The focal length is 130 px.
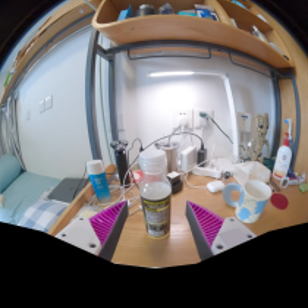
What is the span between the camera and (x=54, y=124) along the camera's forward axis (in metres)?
0.647

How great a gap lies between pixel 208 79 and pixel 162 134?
0.348 metres

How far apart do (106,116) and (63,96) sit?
38.5 cm

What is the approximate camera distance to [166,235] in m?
0.232

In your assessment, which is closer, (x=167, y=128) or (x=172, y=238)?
(x=172, y=238)

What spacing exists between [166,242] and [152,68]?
641 millimetres

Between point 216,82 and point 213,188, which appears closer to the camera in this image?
point 213,188

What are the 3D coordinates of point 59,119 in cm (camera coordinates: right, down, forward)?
(-61.4, -21.9, 63.5)

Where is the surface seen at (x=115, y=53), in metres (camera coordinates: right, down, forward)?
(-0.167, -0.422, 0.394)

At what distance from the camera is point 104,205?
1.147 feet

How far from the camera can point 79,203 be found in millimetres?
332

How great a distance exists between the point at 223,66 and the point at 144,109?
458 millimetres

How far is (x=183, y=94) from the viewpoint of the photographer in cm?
51.8

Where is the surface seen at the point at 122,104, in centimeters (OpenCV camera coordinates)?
(-14.9, -23.0, 55.9)

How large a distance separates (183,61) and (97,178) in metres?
0.594

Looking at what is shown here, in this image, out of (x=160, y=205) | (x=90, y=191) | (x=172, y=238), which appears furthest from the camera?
(x=90, y=191)

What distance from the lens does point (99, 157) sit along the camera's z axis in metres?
0.439

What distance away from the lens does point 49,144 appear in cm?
70.2

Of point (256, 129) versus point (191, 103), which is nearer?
point (256, 129)

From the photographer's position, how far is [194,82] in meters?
0.494

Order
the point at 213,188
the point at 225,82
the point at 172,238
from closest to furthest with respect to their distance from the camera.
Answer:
the point at 172,238
the point at 213,188
the point at 225,82

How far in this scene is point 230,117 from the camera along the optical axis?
51.3cm

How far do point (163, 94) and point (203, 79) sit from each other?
0.662 feet
